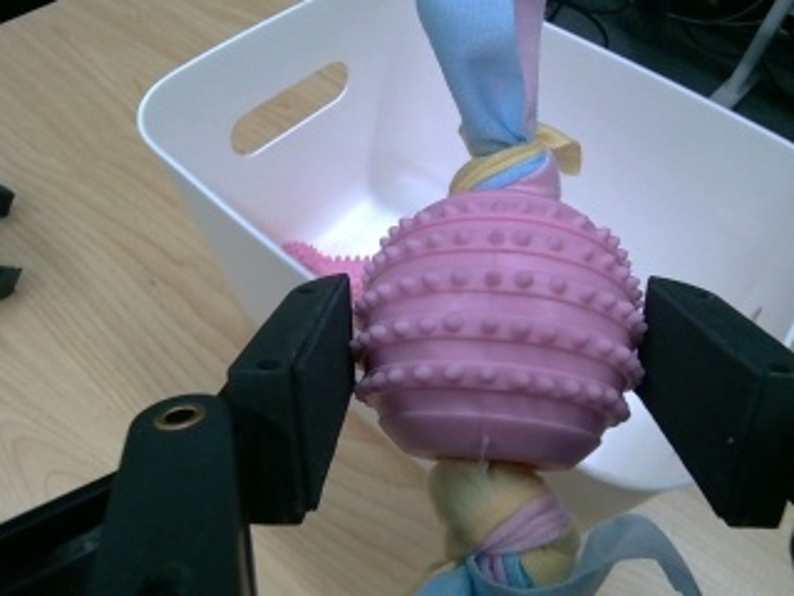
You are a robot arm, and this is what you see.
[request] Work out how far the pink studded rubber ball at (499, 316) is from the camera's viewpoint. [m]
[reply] Roughly 0.081 meters.
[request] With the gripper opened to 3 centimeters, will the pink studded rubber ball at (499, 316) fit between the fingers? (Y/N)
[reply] N
